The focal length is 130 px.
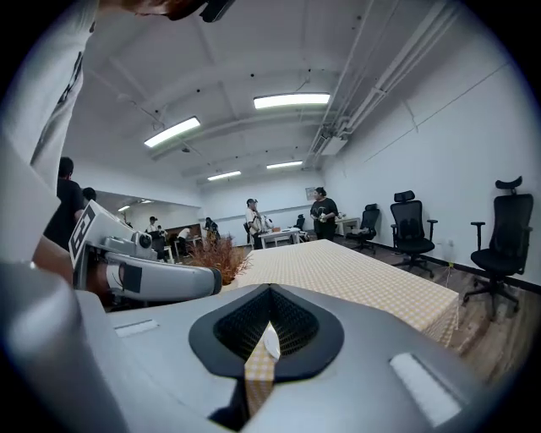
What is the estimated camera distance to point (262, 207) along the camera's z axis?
17.111 feet

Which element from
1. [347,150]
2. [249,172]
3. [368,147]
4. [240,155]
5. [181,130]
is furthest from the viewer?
[249,172]

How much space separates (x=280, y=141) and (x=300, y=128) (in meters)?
0.75

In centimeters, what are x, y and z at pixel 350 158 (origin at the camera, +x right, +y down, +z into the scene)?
(225.0, -166.5, 305.6)

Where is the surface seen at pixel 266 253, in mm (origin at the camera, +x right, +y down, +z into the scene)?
(-30, 320, 1130)

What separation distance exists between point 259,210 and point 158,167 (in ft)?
12.80

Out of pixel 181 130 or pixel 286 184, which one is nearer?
pixel 181 130

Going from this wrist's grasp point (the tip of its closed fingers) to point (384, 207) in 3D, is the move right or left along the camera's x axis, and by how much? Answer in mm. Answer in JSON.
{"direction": "right", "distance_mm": 2429}

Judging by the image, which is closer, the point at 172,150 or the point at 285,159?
the point at 172,150

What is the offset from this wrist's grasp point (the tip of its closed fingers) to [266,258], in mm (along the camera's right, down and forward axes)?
(-19, 261, 861)

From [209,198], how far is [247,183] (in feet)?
5.85

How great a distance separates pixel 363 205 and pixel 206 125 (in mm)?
4411

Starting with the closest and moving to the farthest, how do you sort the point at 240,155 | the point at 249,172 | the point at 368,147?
1. the point at 368,147
2. the point at 240,155
3. the point at 249,172

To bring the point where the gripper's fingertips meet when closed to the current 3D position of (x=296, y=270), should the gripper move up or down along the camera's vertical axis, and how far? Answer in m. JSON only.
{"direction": "down", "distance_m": 0.226}

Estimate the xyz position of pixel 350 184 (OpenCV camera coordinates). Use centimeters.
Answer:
(235.8, -97.4, 333.8)

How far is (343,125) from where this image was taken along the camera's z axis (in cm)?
222.6

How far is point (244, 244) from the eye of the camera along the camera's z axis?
5230 mm

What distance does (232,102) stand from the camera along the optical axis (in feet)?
6.65

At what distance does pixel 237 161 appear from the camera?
13.776 ft

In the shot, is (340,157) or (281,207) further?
(281,207)

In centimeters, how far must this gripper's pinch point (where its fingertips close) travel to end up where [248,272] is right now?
67.1

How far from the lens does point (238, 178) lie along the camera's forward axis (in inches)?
200.66

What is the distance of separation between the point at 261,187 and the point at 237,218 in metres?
1.63

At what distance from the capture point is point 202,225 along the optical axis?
204.92 inches

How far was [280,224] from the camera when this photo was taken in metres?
5.29

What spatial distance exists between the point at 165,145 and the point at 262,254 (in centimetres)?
368.6

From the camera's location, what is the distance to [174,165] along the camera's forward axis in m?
3.50
